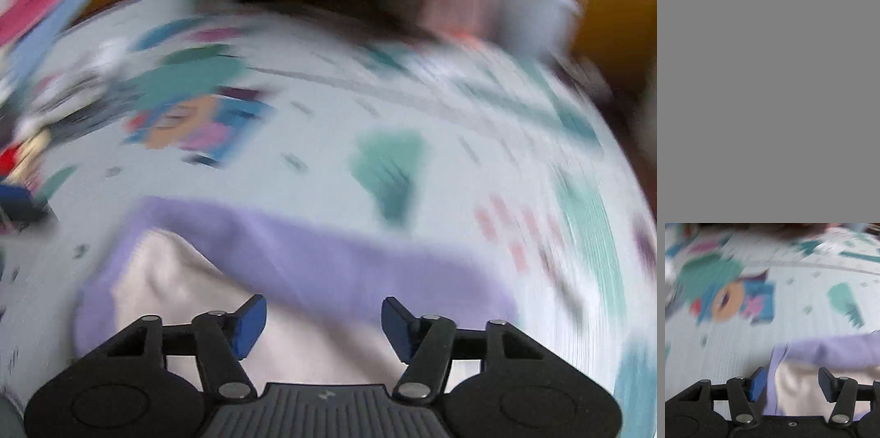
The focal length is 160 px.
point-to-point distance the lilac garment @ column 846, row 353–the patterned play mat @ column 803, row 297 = 23.3 centimeters.
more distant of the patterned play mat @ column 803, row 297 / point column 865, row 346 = The patterned play mat @ column 803, row 297.
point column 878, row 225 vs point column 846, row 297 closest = Point column 846, row 297.
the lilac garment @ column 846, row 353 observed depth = 33.2 centimeters.
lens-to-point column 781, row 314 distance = 45.0 centimeters.
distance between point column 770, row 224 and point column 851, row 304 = 78.8 centimeters.
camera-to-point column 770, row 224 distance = 89.3 centimeters.
